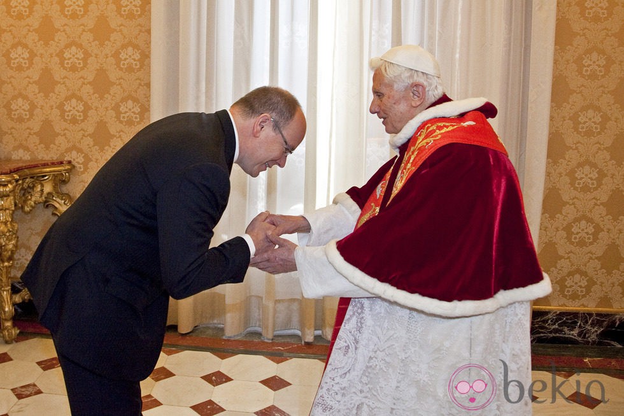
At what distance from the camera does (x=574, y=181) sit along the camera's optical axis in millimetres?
3928

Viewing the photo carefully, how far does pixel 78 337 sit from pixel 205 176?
588 millimetres

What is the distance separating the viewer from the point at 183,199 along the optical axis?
153 centimetres

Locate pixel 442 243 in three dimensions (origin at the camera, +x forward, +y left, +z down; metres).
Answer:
(1.78, -0.39, 0.11)

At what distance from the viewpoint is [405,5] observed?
375 centimetres

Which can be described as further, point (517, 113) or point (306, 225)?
point (517, 113)

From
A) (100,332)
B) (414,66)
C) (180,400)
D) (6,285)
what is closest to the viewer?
(100,332)

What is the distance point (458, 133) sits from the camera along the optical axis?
191cm

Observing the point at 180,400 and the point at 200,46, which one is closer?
the point at 180,400

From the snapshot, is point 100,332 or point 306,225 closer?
point 100,332

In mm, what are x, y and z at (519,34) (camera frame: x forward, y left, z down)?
(3719, -1309, -1094)

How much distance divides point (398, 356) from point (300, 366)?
1.72 meters

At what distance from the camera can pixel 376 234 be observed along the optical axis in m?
1.80

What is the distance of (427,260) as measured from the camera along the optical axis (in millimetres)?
1784

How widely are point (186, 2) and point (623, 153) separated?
301 centimetres

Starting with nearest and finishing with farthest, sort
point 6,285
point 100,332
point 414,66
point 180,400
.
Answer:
point 100,332
point 414,66
point 180,400
point 6,285

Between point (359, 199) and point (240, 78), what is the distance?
1727mm

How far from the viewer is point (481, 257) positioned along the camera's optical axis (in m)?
1.79

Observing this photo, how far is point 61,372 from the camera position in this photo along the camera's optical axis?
330 centimetres

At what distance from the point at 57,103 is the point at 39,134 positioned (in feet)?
0.83

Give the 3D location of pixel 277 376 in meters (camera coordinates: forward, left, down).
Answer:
(3.36, 0.19, 0.96)

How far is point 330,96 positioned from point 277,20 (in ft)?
1.92

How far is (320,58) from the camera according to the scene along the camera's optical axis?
386 cm
